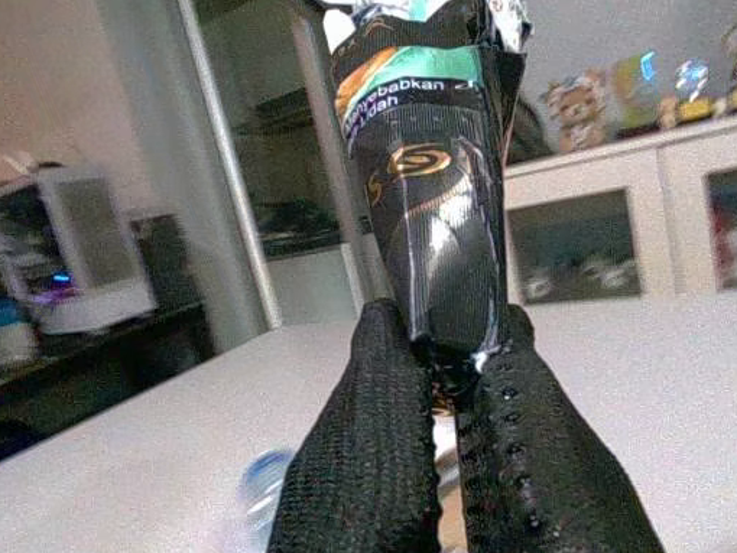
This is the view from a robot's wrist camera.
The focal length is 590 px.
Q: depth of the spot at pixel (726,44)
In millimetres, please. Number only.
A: 1101
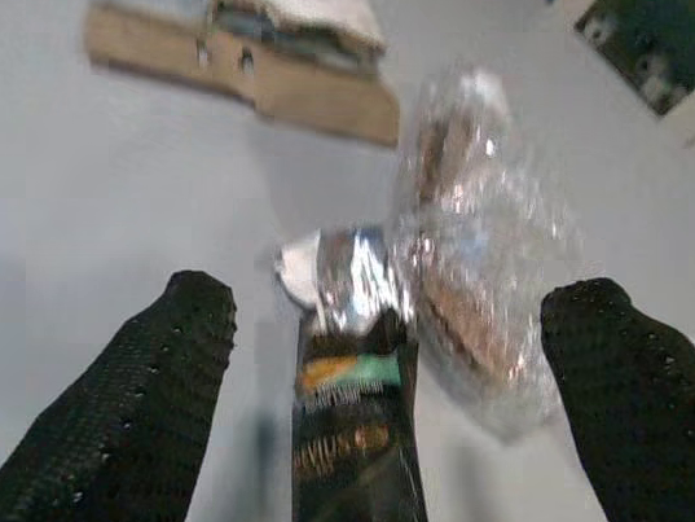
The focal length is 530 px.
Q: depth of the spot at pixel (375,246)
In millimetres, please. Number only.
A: 208
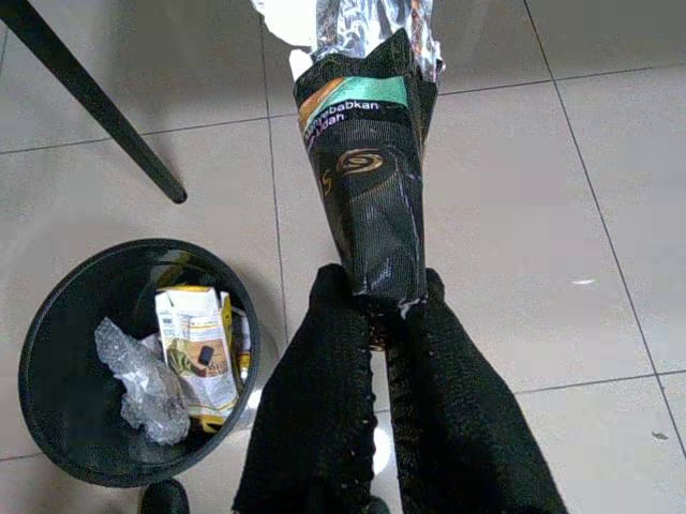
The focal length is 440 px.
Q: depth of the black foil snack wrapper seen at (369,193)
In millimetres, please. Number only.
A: 93
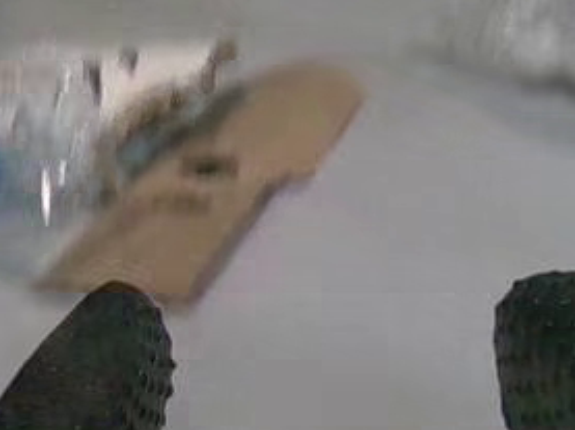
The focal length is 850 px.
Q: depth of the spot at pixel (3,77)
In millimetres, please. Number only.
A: 281
